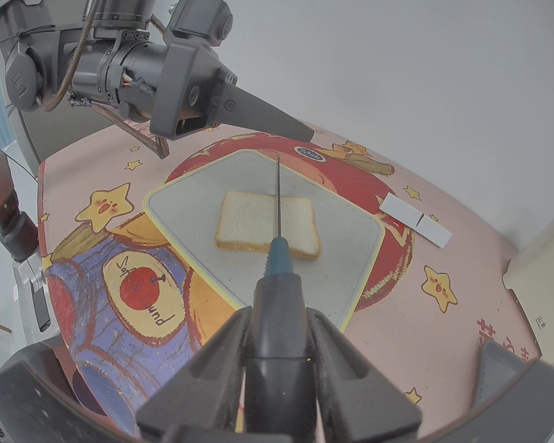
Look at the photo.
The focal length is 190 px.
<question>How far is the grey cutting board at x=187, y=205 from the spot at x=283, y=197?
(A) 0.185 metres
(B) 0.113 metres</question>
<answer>(B) 0.113 metres</answer>
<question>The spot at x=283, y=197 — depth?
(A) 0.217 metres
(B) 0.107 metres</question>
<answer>(A) 0.217 metres</answer>
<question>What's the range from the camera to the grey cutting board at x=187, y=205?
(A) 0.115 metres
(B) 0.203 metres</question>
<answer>(B) 0.203 metres</answer>
